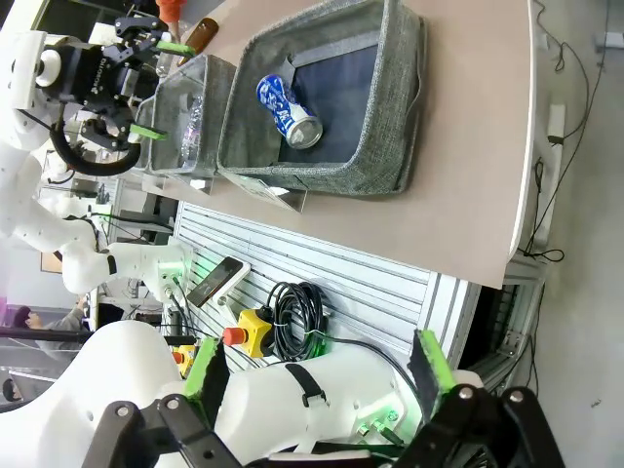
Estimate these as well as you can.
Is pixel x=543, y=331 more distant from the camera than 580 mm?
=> Yep.
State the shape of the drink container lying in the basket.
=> It is a cylinder.
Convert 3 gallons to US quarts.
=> 12 quarts
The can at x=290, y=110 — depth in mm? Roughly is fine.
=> 450
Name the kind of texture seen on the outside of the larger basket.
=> Woven grey fabric
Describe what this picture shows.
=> A robot workspace with white robot arms around a table that holds grey fabric baskets, one of them with a blue and white can inside.
